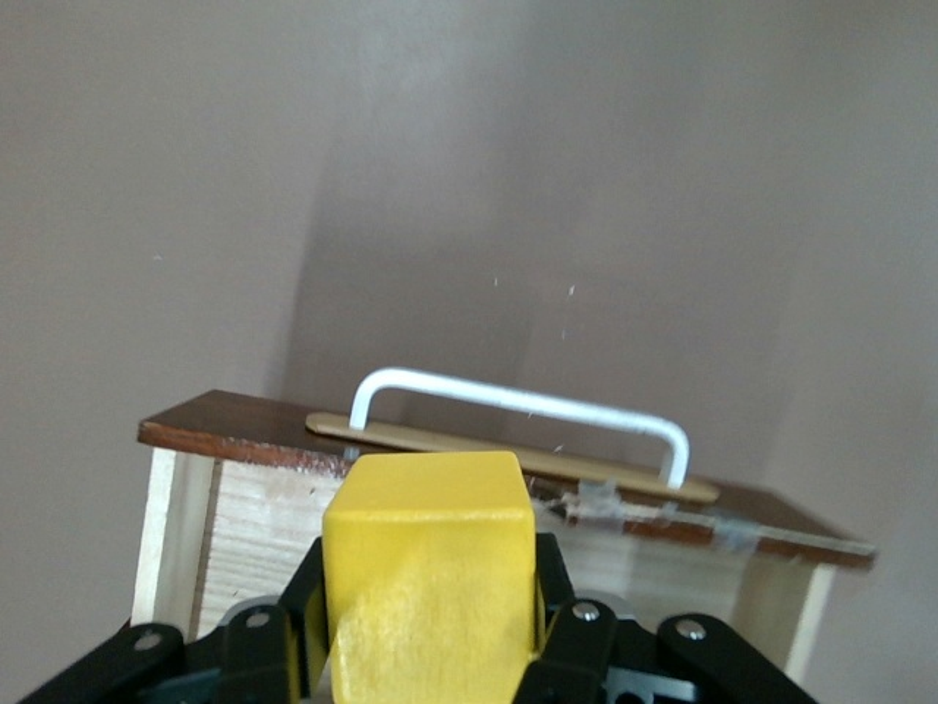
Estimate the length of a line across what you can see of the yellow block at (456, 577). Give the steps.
Physical span ≈ 4.8 cm
Edge pixels: (326, 577), (534, 577)
Apparent span = 534 - 326 = 208 px
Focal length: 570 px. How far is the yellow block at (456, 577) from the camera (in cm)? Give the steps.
Depth = focal length * physical span / apparent span = 570 * 4.8 / 208 = 13.2 cm
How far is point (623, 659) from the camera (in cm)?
10.6
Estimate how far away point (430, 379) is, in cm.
26.7
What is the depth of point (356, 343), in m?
0.408
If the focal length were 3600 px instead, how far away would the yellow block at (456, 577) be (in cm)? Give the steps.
Depth = focal length * physical span / apparent span = 3600 * 4.8 / 208 = 83.1 cm
